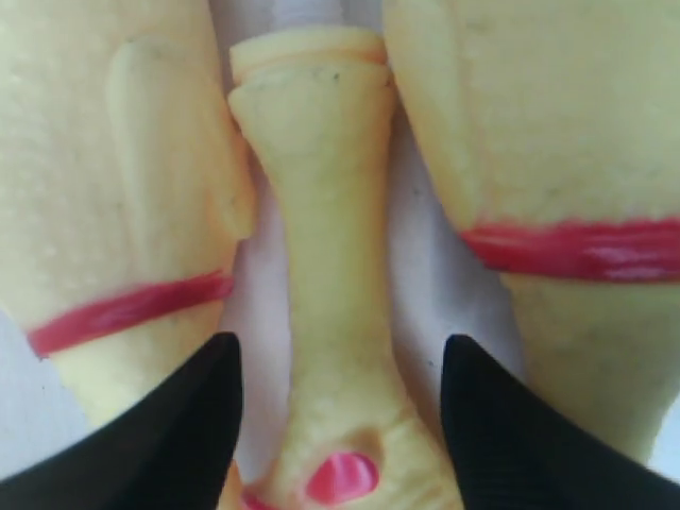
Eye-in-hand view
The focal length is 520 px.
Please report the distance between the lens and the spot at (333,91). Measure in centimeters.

Around 11.4 cm.

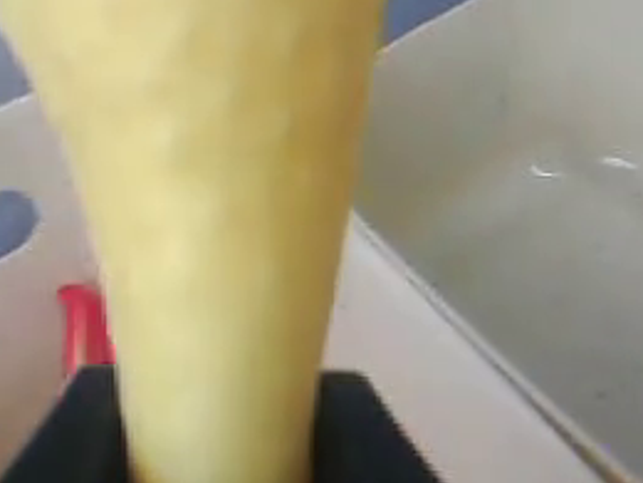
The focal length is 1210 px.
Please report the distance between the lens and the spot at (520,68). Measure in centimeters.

Around 46.4 cm.

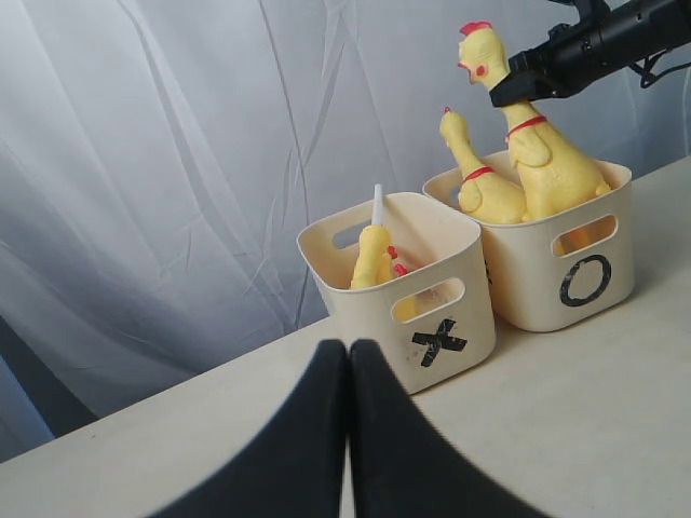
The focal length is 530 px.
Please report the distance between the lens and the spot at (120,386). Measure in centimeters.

Around 98.6 cm.

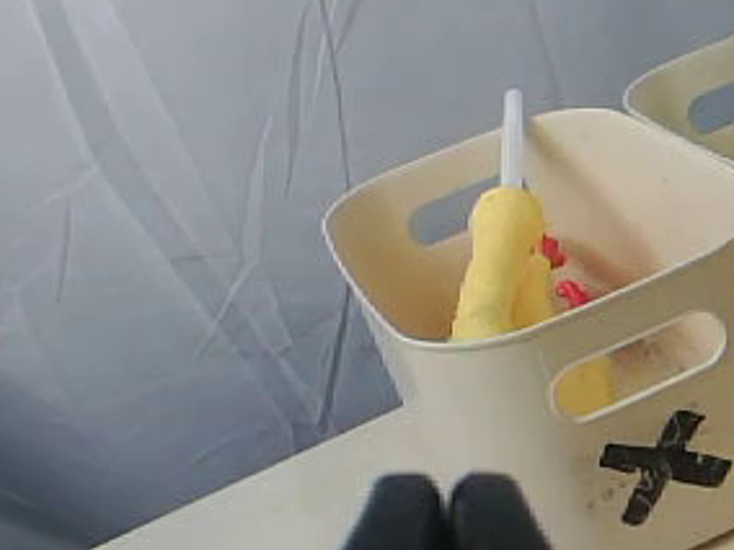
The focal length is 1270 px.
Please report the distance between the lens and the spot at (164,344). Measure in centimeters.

Around 90.4 cm.

